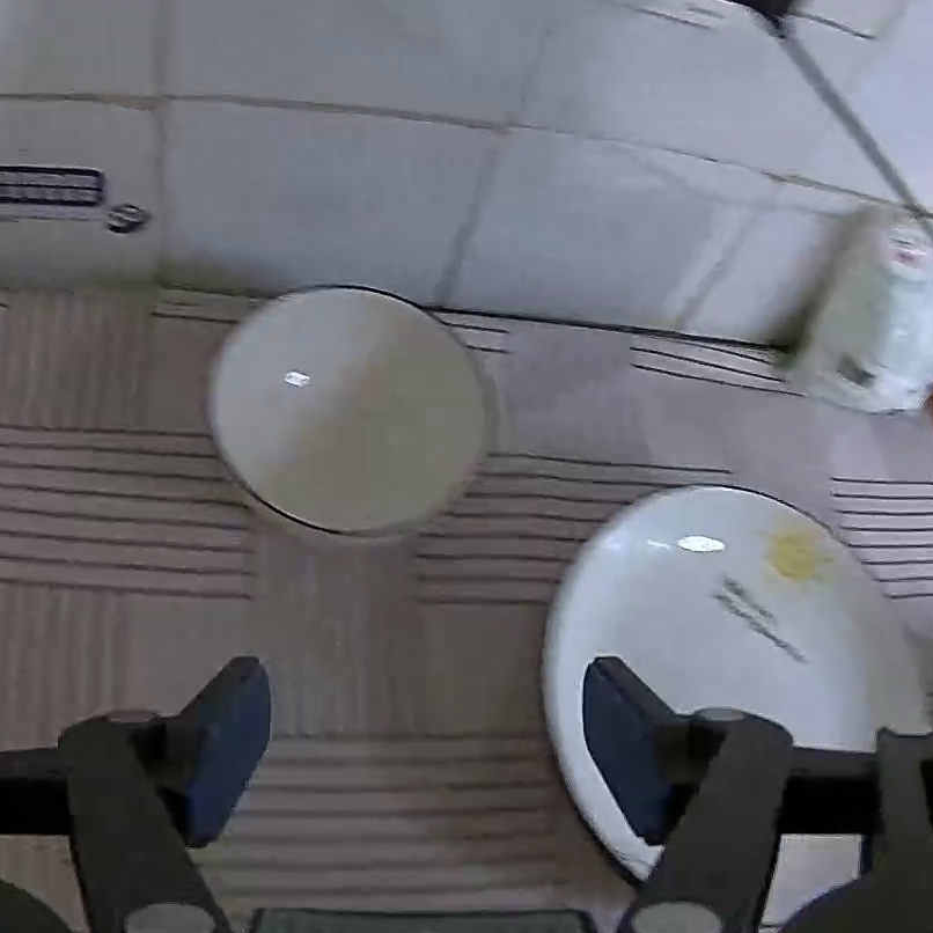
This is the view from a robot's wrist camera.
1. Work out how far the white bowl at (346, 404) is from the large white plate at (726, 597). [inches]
8.0 in
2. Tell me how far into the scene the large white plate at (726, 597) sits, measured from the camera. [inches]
15.4 in
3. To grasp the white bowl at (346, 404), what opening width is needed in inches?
4.7 in
